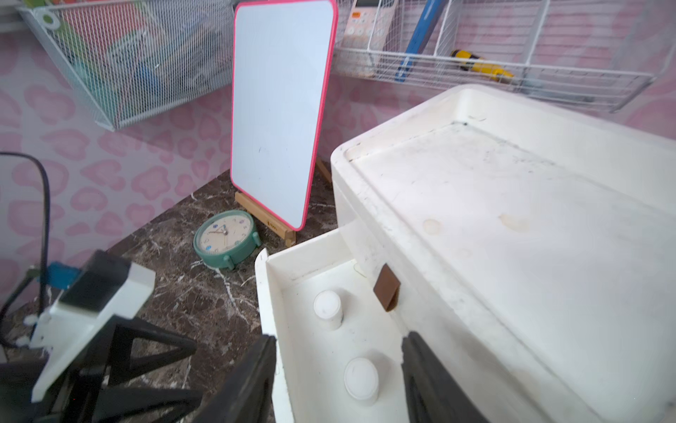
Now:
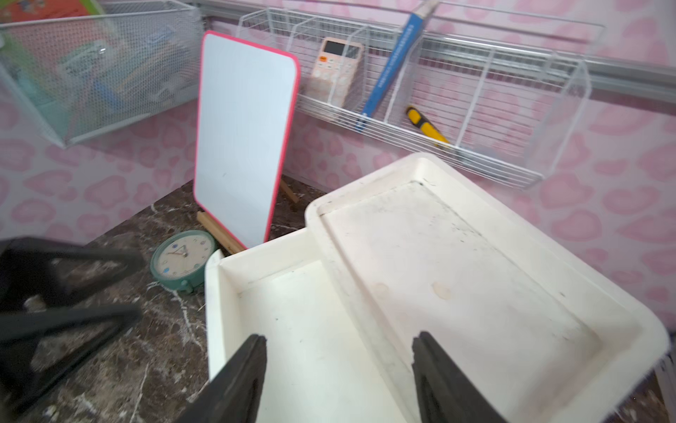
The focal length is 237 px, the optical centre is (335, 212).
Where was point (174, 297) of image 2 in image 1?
[217, 274]
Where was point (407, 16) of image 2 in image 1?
out of view
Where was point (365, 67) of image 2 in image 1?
[402, 16]
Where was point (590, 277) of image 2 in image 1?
out of view
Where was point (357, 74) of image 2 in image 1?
[394, 24]
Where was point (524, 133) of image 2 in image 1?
[601, 59]
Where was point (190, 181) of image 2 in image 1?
[226, 170]
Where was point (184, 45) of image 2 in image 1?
[216, 29]
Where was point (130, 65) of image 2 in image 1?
[168, 49]
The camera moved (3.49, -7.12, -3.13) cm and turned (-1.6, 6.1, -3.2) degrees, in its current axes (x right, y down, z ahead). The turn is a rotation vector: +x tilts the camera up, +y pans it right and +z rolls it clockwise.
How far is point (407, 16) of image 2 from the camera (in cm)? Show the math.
In image 1: out of view, so can't triangulate
Depth by eye ≈ 41.5 cm
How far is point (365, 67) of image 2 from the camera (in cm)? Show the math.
In image 1: (402, 16)
Lens distortion: small, but non-square pixels can throw off triangulation
Depth by eye ≈ 45.8 cm
